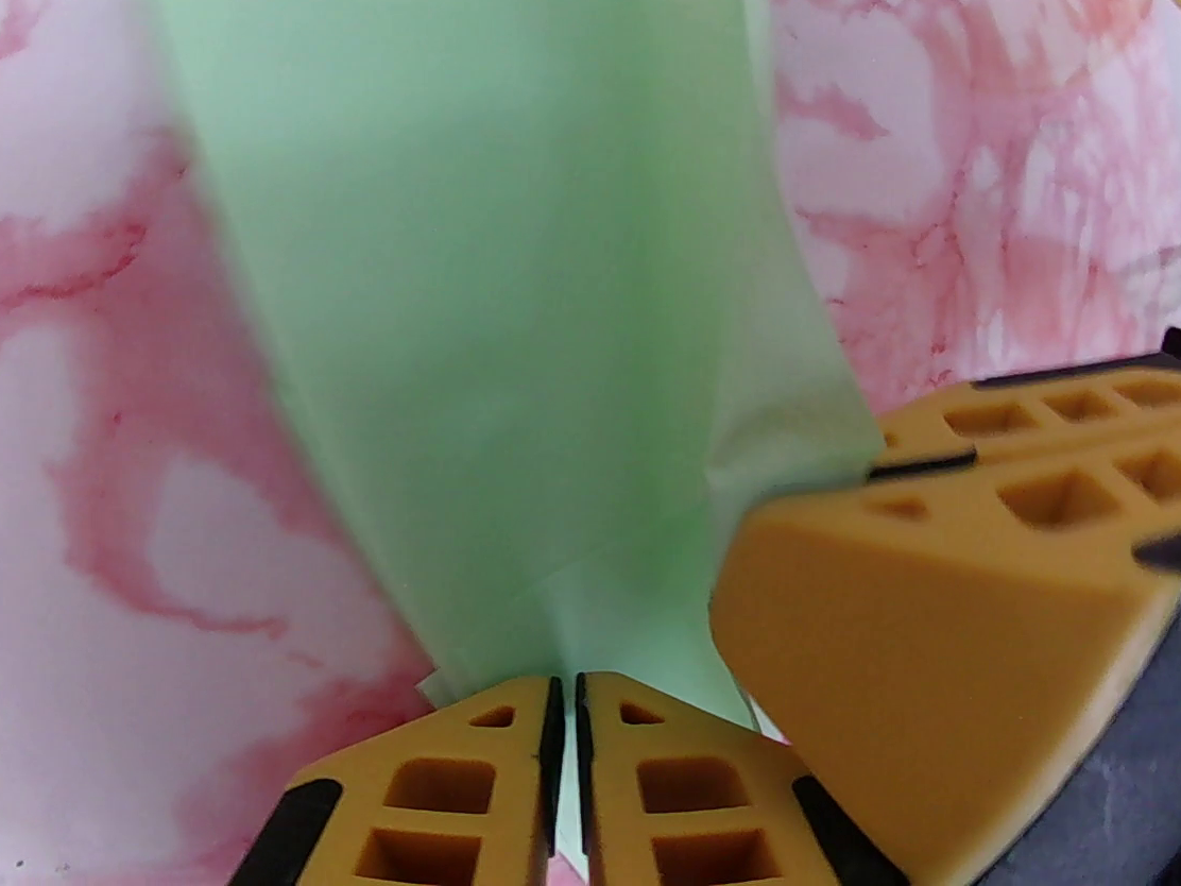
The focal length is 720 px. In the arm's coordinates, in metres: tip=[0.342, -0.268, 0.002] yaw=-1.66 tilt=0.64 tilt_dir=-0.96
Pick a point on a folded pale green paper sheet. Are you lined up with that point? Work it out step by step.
Folded pale green paper sheet: pixel (475, 222)
Spot straight below the gripper: (523, 677)
Offset right in the image ≈ -0.007 m
Offset up in the image ≈ 0.061 m
Image right, in the arm's axes = (cos(yaw), sin(yaw)) = (cos(-1.66), sin(-1.66)) = (-0.089, -0.996)
Image up, in the arm's axes = (-sin(yaw), cos(yaw)) = (0.996, -0.089)
Move = offset right × image right + offset up × image up = -0.007 × (-0.089, -0.996) + 0.061 × (0.996, -0.089) = (0.061, 0.002) m
Target = tip + move = (0.342, -0.268) + (0.061, 0.002) = (0.403, -0.266) m
Distance to move = √(0.061² + 0.002²) = 0.061 m
Lined up (within 0.02 m)? 0.061 ≥ 0.02, so no
